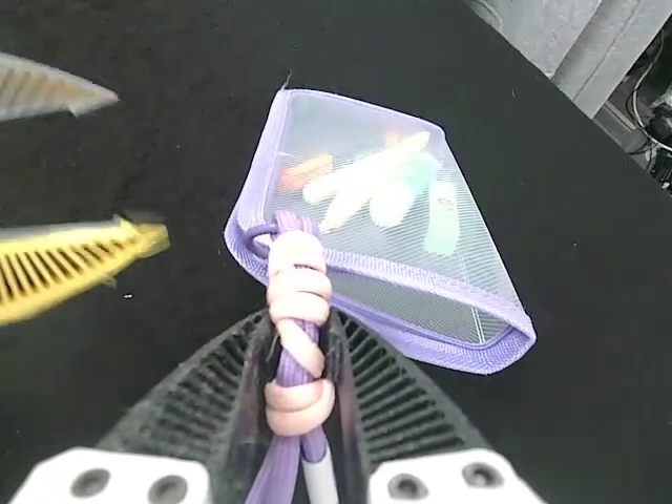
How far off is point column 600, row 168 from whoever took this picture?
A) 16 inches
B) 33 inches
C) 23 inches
A) 16 inches
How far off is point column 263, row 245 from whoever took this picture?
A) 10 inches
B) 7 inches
B) 7 inches
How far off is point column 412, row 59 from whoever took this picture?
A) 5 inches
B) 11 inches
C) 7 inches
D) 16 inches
D) 16 inches
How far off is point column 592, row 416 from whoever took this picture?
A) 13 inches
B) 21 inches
A) 13 inches
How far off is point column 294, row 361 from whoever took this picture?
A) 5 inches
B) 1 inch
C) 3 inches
A) 5 inches
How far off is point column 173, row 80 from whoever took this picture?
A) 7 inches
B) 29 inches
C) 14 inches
C) 14 inches
